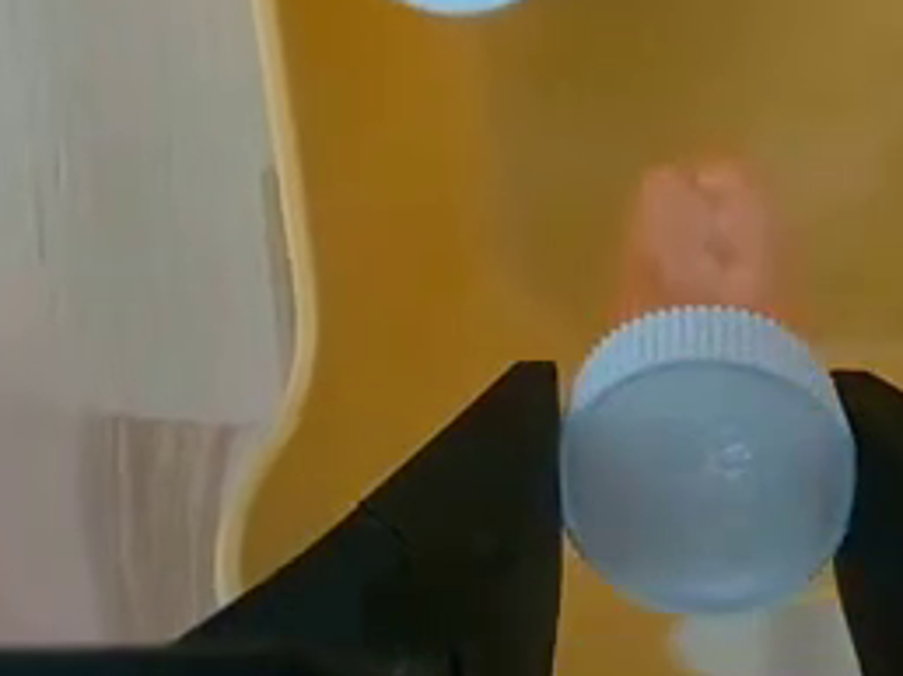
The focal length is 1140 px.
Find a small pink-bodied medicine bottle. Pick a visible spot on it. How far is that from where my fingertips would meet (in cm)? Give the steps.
Where the fingertips would meet: at (700, 415), depth ≈ 11.0 cm
Small pink-bodied medicine bottle: at (712, 450), depth ≈ 9.1 cm
Ahead = object depth - fingertip depth = 9.1 - 11.0 = -1.9 cm
Right of the fingertips ≈ -0.1 cm
Down from the fingertips ≈ 0.0 cm
Straight-line distance = √(ahead² + right² + down²) = √((-1.9)² + (-0.1)² + 0.0²) = 1.9 cm
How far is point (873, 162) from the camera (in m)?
0.18
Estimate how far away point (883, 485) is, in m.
0.09
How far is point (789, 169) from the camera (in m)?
0.18
